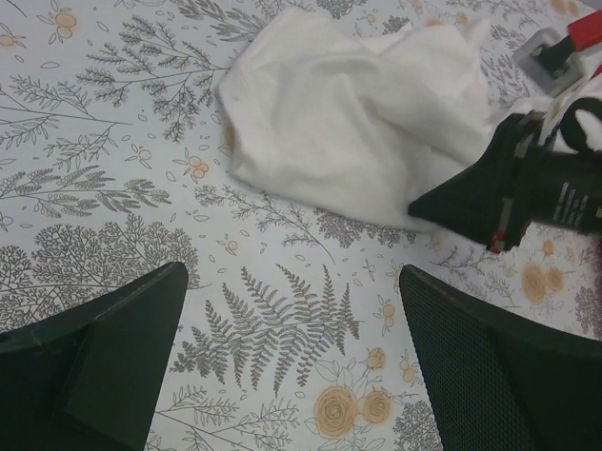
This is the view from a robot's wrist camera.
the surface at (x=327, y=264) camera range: 0.325 m
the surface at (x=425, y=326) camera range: 0.120 m
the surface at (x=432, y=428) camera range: 0.341 m
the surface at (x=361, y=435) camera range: 0.309 m
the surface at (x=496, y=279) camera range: 0.411 m
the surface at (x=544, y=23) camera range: 0.553 m
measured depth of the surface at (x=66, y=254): 0.242 m
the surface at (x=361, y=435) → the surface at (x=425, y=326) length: 0.237 m
